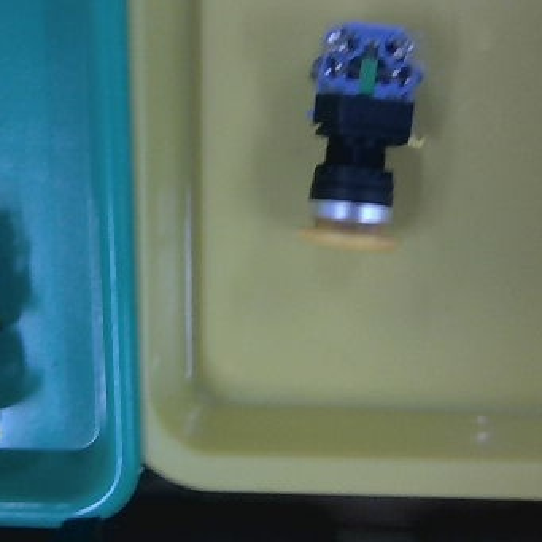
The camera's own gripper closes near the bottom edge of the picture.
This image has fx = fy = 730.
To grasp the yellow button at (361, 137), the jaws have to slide right.
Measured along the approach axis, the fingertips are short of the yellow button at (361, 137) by 3.4 in.
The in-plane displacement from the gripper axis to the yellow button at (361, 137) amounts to 0.7 in right and 3.6 in up.
